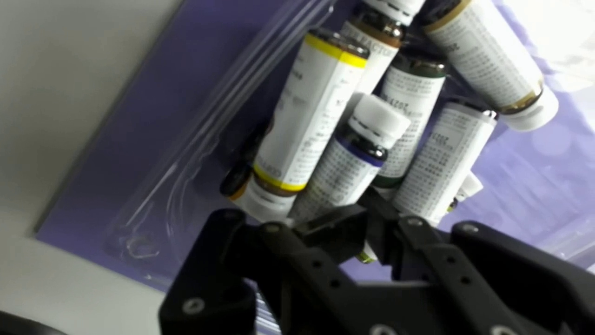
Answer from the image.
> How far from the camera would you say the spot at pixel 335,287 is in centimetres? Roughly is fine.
~9 cm
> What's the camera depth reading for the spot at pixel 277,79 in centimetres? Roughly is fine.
~16 cm
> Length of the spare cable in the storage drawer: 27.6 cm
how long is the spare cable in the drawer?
27.6 cm
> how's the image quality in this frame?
It's a bit soft and grainy, with bright glare toward the upper right.
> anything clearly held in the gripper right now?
can't tell, the fingertips overlap the items
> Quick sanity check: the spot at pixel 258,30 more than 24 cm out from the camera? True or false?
False
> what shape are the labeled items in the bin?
cylindrical, with narrower round caps
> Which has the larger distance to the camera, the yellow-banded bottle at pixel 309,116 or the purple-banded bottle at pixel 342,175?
The purple-banded bottle
